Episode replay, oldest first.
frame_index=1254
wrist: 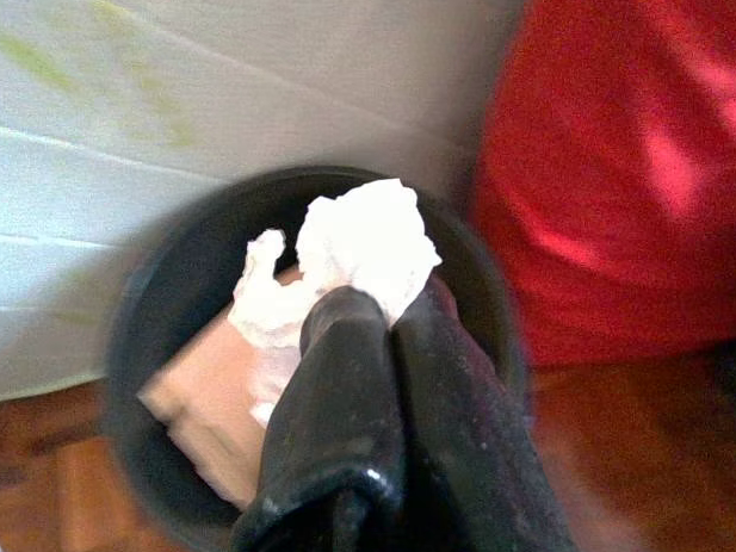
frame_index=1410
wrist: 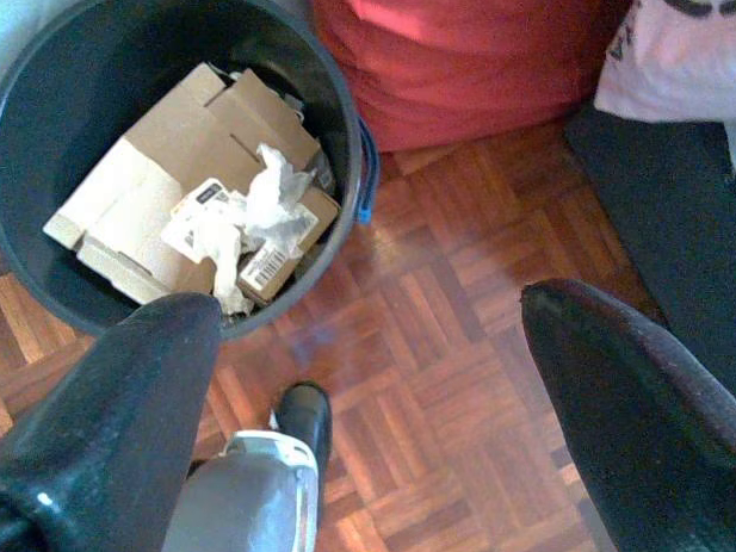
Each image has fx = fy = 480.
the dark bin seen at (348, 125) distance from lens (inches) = 16.4
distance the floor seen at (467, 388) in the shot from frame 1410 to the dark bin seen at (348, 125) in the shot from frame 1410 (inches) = 15.1
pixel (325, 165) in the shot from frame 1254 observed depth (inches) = 16.2
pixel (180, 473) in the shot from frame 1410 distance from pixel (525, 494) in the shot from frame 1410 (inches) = 25.5
